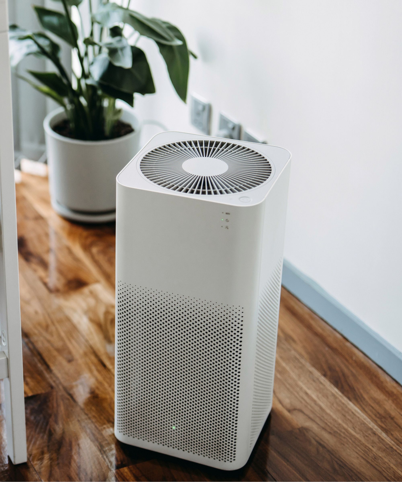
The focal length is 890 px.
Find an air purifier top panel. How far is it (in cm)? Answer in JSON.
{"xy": [205, 168], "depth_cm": 144.3}
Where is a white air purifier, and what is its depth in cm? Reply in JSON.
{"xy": [199, 296], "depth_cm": 142.5}
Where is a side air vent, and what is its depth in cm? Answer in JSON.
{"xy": [266, 351], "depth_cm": 155.0}
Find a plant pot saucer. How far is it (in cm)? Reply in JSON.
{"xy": [83, 215], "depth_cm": 223.5}
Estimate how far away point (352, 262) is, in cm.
183.1
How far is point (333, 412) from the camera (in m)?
1.698
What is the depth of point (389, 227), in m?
1.725
